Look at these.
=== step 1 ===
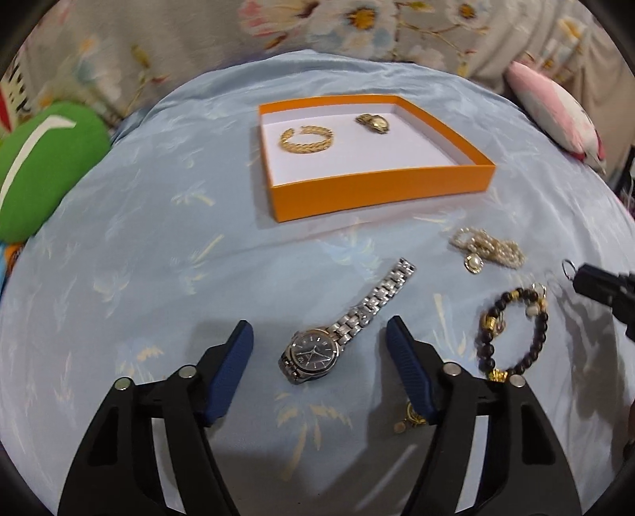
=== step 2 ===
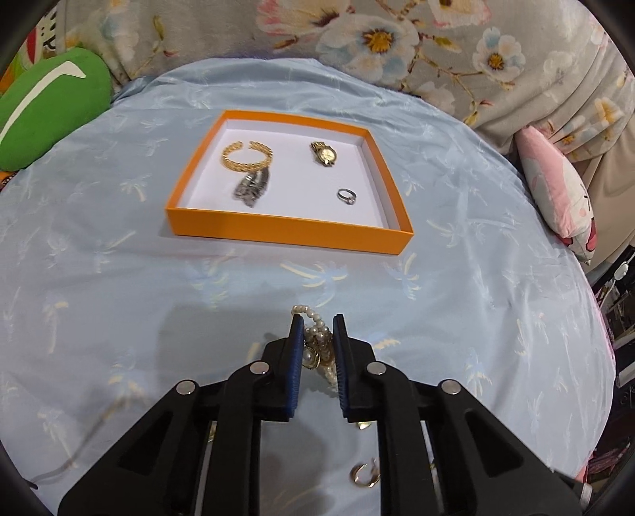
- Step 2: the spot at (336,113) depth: 15 inches
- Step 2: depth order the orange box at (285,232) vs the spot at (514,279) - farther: The spot at (514,279)
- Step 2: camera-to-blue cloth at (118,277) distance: 6 inches
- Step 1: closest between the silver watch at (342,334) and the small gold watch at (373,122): The silver watch
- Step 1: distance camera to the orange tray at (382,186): 7 inches
